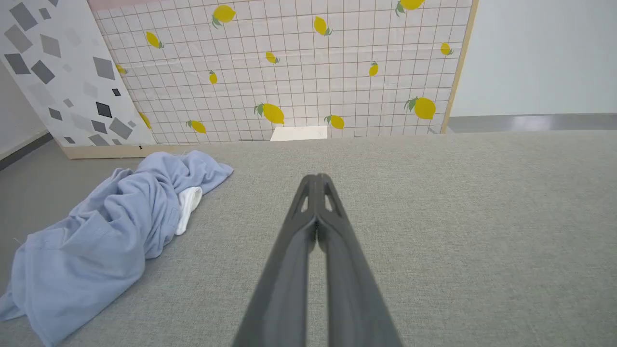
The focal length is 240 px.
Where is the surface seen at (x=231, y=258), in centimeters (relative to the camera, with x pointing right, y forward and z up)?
(-8.0, 24.6, -9.9)

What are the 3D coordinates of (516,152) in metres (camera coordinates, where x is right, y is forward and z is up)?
(0.332, 0.363, 0.019)

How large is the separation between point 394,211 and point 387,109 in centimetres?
71.5

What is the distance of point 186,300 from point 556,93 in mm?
1510

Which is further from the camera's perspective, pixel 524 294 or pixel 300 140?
pixel 300 140

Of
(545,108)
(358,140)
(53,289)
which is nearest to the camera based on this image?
(53,289)

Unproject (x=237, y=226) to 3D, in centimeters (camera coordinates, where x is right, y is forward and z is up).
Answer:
(-8.3, 28.0, -7.4)

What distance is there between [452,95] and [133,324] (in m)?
1.032

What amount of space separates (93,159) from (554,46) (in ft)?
7.008

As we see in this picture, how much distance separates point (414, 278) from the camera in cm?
21.2

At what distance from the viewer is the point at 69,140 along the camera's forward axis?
1082 millimetres

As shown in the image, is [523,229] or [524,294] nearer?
[524,294]

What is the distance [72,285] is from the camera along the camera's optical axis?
19.2cm

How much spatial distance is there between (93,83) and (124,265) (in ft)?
3.512

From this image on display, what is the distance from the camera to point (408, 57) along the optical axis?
0.792 metres

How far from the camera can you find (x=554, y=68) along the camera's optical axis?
0.931 m

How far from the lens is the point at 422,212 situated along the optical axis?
0.272 m

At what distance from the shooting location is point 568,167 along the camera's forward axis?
319 millimetres

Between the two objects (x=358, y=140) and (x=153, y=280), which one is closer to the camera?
(x=153, y=280)

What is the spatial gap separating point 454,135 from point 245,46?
0.709 m

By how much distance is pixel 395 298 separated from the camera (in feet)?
0.660

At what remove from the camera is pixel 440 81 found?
2.728 feet

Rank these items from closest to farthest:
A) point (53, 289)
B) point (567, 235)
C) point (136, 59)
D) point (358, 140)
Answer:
1. point (53, 289)
2. point (567, 235)
3. point (358, 140)
4. point (136, 59)
